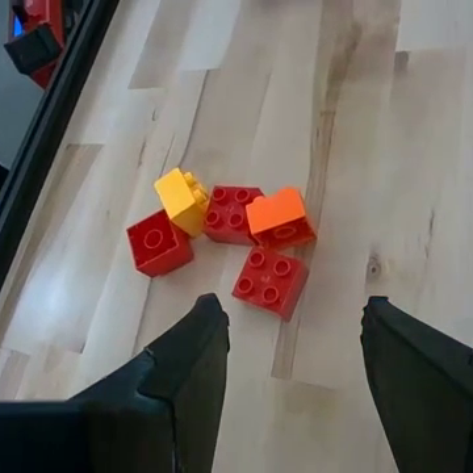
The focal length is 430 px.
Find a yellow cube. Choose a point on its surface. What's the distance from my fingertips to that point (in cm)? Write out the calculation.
Where the fingertips would meet: at (296, 315), depth ≈ 11.0 cm
Yellow cube: at (181, 192), depth ≈ 26.3 cm
Ahead = object depth - fingertip depth = 26.3 - 11.0 = 15.3 cm
Right of the fingertips ≈ -5.7 cm
Down from the fingertips ≈ -4.9 cm
Total distance = sqrt(ahead^2 + right^2 + down^2) = sqrt(15.3^2 + (-5.7)^2 + (-4.9)^2) = 17.0 cm
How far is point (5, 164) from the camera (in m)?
1.737
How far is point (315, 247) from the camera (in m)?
0.255
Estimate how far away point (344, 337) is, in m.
0.230
